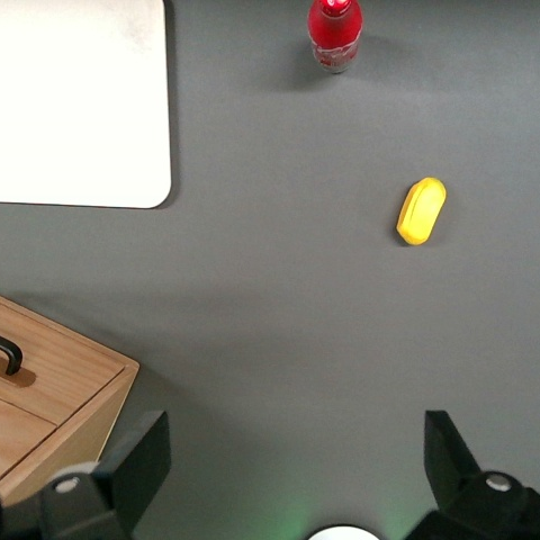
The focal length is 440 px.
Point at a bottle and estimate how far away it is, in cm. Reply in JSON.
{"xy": [334, 19], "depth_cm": 35.5}
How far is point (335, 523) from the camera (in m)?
0.663
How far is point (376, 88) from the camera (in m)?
0.514
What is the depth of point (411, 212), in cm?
50.9
